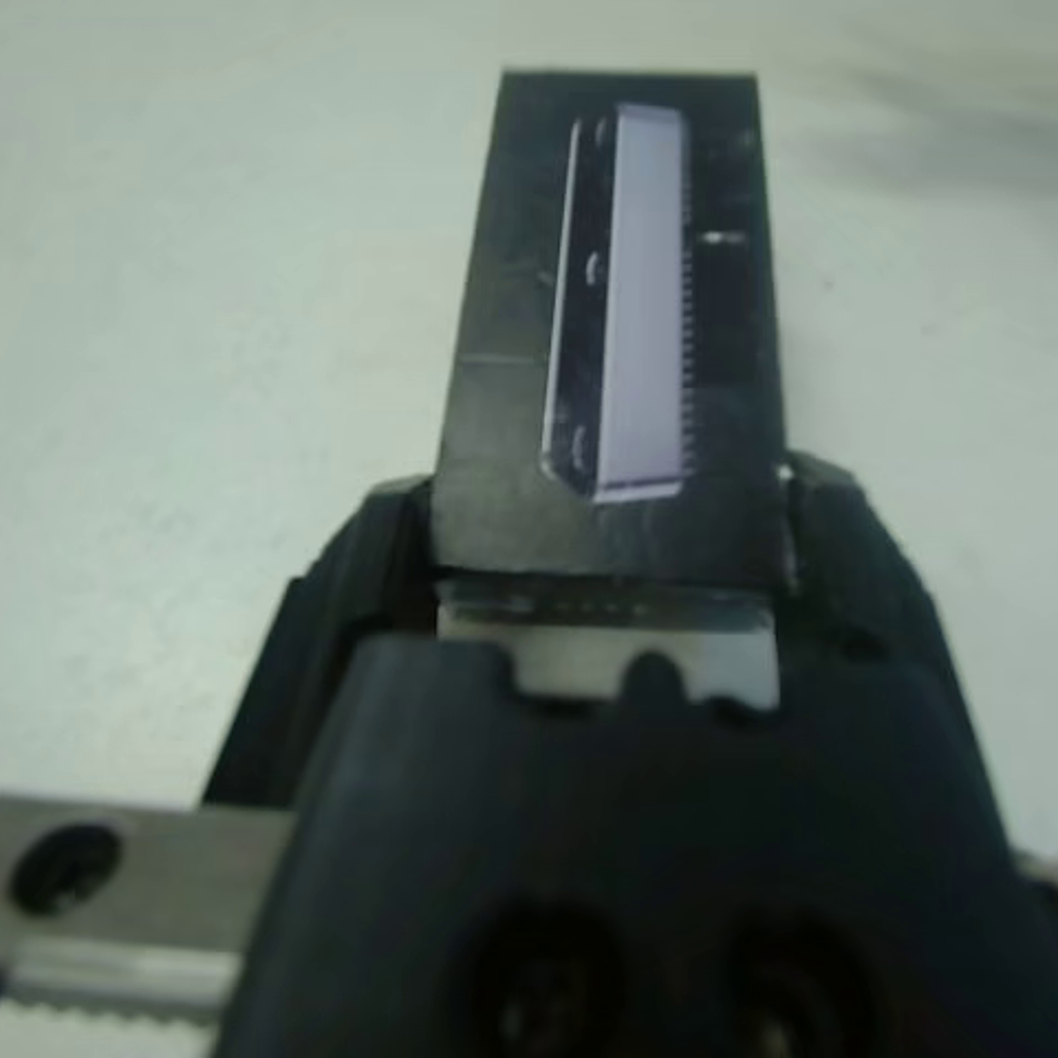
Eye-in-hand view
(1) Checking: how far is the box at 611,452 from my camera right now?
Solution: 4.1 in
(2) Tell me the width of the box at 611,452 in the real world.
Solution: 2.2 in
